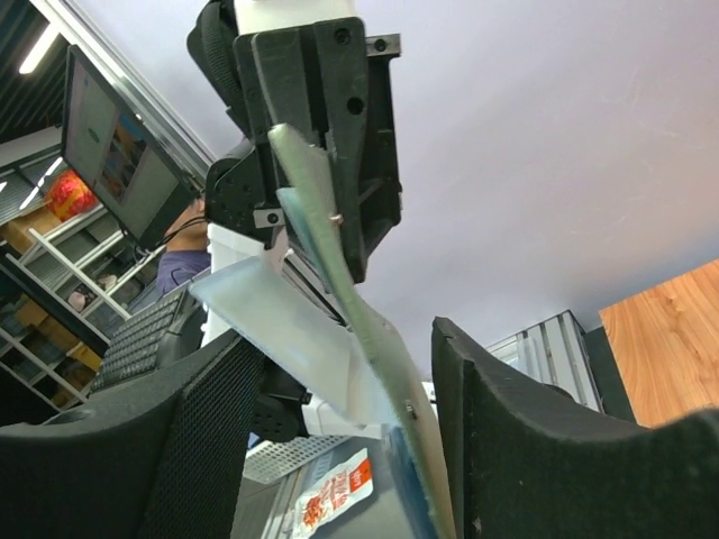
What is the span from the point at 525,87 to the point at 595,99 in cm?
8.6

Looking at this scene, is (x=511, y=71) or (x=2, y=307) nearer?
(x=511, y=71)

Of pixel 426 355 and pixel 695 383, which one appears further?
pixel 426 355

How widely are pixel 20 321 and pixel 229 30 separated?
4.77m

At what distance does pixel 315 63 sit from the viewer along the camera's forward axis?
213 mm

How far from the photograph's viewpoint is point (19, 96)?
392.3 centimetres

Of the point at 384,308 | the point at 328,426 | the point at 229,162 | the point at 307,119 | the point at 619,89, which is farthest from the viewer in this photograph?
the point at 384,308

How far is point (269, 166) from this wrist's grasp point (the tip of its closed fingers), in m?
0.15

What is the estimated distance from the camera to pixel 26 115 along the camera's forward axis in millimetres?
4193

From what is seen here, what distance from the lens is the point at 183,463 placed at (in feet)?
0.28

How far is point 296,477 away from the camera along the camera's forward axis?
87.7 centimetres

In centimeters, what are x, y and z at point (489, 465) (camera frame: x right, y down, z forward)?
(2.2, 3.3, 8.1)

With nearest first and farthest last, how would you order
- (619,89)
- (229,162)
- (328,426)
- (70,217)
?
(229,162)
(328,426)
(619,89)
(70,217)

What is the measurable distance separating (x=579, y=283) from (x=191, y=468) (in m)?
0.71

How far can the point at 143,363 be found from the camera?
2.143ft

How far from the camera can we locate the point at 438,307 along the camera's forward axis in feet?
2.53

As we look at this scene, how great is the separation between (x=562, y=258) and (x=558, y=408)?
0.66 meters

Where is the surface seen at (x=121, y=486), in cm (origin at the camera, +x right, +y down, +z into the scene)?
(-3.1, 2.9, 6.4)

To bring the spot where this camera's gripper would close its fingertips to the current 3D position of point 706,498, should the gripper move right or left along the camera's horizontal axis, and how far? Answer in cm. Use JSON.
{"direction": "right", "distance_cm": 2.9}

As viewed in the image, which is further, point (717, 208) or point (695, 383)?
point (717, 208)

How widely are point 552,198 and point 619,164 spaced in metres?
0.09

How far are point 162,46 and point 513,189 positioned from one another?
51.0cm

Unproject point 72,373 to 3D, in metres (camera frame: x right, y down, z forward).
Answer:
(-2.519, 0.913, 4.263)

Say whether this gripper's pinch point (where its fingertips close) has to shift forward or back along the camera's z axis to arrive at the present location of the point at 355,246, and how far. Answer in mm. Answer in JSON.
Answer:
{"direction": "forward", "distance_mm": 33}

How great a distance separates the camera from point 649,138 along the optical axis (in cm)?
58.4

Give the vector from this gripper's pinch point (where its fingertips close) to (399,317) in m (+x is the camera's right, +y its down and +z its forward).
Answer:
(0.070, 0.060, 0.647)

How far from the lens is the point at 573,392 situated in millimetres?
607
